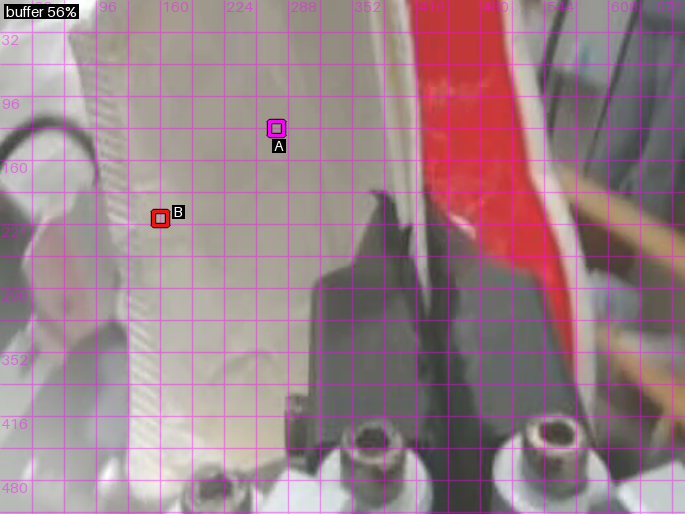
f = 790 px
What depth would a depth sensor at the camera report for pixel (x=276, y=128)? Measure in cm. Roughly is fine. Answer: 15cm
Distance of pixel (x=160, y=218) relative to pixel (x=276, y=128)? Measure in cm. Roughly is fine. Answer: 3cm
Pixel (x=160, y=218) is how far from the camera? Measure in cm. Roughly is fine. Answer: 17cm
